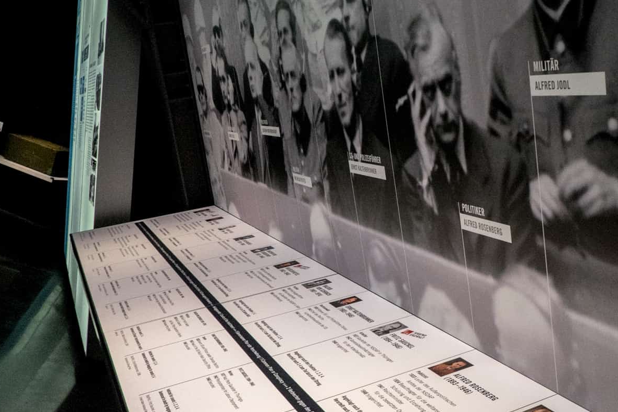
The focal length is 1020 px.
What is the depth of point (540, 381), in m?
2.291
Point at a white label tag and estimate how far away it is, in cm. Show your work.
Pixel: (568, 84)
Opposite edges: (529, 86), (606, 83)
Apparent size = sqrt((606 - 529)^2 + (86 - 83)^2) = 77 px
True size ≈ 15.0 cm
Distance = focal length * true size / apparent size = 1020 * 15.0 / 77 = 198.7 cm
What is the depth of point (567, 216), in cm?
208.1
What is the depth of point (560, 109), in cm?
203.0
